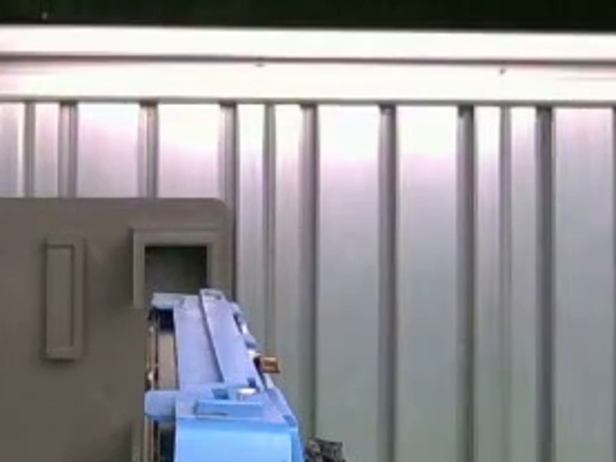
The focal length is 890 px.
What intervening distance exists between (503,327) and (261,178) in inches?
5.58

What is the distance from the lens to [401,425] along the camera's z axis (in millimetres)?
460

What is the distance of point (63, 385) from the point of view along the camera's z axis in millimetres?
418

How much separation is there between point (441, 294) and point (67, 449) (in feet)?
0.649

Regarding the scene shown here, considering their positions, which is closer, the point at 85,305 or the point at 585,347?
the point at 85,305

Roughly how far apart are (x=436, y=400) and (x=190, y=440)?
0.337 meters

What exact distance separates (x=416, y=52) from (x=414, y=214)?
8.1cm

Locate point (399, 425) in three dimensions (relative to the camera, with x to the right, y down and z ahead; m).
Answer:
(0.043, 0.095, 0.460)

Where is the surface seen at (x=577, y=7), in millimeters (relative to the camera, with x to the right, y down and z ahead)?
(385, -325, 1325)

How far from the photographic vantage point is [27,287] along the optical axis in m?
0.410

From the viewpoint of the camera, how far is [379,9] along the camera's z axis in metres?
1.270

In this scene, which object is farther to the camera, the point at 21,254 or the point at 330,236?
the point at 330,236

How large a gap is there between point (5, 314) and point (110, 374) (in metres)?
0.058

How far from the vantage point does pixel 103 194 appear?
1.391ft

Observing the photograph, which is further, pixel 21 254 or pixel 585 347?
pixel 585 347

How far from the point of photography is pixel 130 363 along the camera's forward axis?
1.390ft

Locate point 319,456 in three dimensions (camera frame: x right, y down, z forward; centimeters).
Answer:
(0.1, 4.0, 16.4)

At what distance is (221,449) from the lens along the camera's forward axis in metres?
0.137

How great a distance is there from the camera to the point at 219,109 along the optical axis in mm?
432

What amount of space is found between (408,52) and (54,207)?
0.626 feet

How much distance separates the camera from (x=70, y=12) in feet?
3.903
